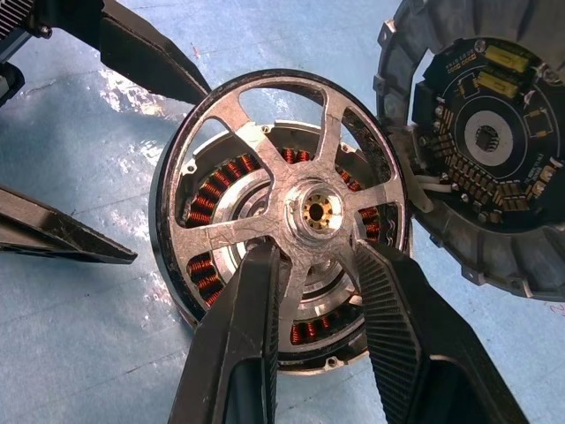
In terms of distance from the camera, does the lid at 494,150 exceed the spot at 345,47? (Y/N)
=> N.
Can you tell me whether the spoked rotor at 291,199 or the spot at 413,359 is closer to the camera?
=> Looks like the spot at 413,359.
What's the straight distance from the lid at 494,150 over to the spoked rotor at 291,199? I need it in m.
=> The distance is about 0.060 metres.
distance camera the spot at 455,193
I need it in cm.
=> 11.8 centimetres from the camera.
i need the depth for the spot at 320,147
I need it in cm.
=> 10.8 centimetres.
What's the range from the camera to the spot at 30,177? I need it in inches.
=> I'd say 5.9 inches.
